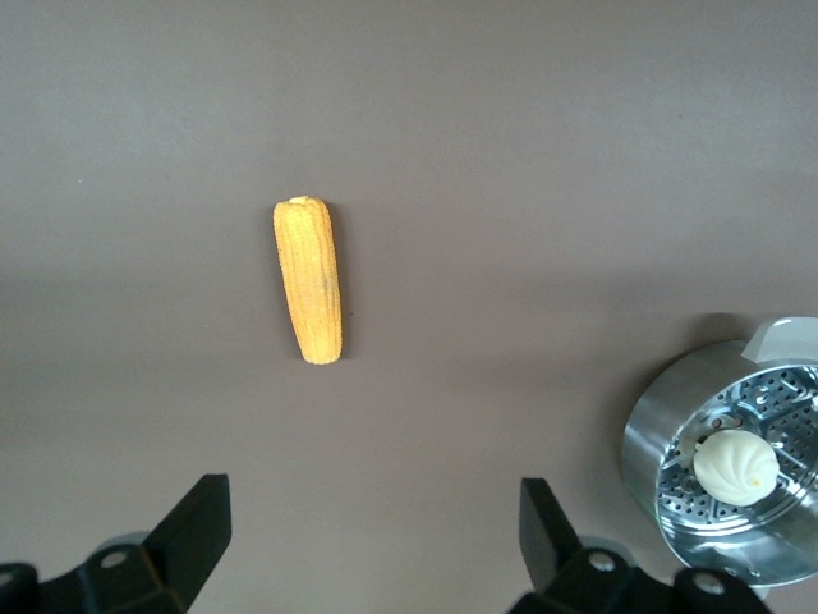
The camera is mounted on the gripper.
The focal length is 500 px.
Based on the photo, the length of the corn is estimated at 16 cm.
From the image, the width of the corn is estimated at 5 cm.
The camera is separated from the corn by 43 cm.
